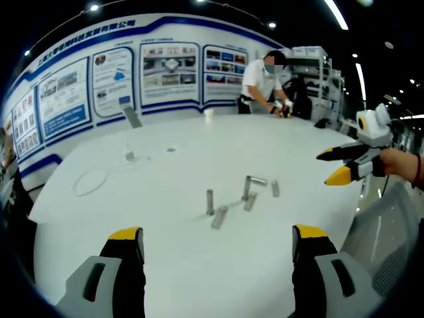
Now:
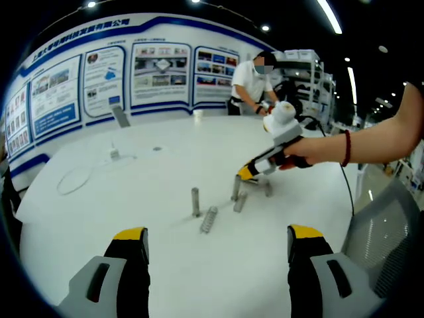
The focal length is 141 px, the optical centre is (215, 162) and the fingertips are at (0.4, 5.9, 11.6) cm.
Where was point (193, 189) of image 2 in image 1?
[208, 190]
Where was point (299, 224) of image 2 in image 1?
[304, 224]
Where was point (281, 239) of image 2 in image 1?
[286, 238]
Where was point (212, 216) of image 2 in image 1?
[222, 215]
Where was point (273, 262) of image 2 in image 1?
[279, 259]
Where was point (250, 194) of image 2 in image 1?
[260, 194]
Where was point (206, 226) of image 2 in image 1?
[217, 224]
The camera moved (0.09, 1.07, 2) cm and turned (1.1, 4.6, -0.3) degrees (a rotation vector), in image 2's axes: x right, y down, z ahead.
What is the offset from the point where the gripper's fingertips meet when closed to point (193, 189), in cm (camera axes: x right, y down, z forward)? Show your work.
Same point in image 1: (208, 190)
Lens distortion: small
Without the rotation = (208, 190) rotated by (-1.1, -4.6, 0.3) degrees = (196, 193)
Parallax in y = 193 − 189 = 4 px, too small to triangulate
Depth by eye ≈ 21.7 cm
Right of the camera = (x − centre x) × depth / focal length = (193 − 215) × 21.7 / 141 = -3.4 cm
Down from the camera = (y − centre y) × depth / focal length = (189 − 162) × 21.7 / 141 = 4.2 cm
From the fingertips = (right, down, depth) − fingertips = (-3.4, 4.2, 21.7) − (0.4, 5.9, 11.6) = (-3.8, -1.7, 10.1) cm
If I closed now, would that point be between the fingertips? no
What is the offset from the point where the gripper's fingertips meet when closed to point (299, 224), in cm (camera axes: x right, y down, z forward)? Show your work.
Same point in image 1: (304, 224)
Lens distortion: too large to triangulate
Depth by eye ≈ 21.5 cm
Right of the camera ≈ 16.0 cm
Down from the camera ≈ 11.8 cm
From the fingertips = (right, down, depth) − fingertips = (16.0, 11.8, 21.5) − (0.4, 5.9, 11.6) = (15.6, 5.9, 9.9) cm
If I closed now, would that point be between the fingertips? no
